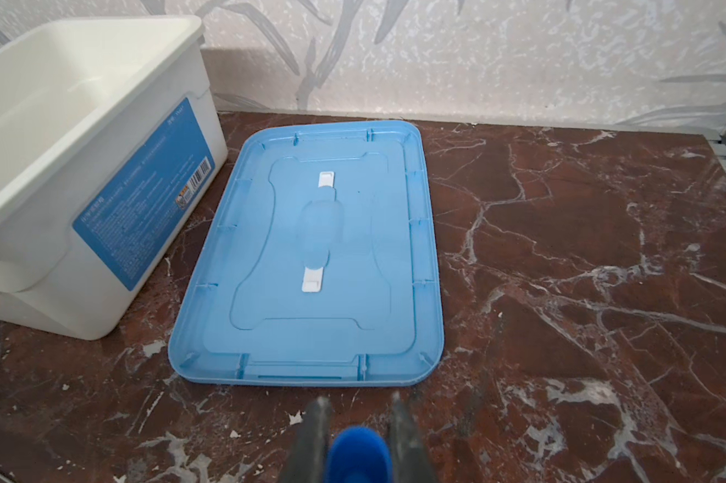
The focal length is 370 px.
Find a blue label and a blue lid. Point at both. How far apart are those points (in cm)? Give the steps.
Blue label: at (126, 225), depth ≈ 36.0 cm
Blue lid: at (312, 298), depth ≈ 36.3 cm
Offset in the image plane ≈ 19.2 cm
Depth offset = 36.3 - 36.0 = 0.3 cm
Straight-line distance = √(offset in the image plane² + depth offset²) = √(19.2² + 0.3²) = 19.2 cm
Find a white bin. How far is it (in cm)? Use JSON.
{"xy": [23, 186], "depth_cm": 25.1}
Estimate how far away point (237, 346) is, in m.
0.339
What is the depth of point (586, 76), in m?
0.492
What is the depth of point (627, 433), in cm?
26.9
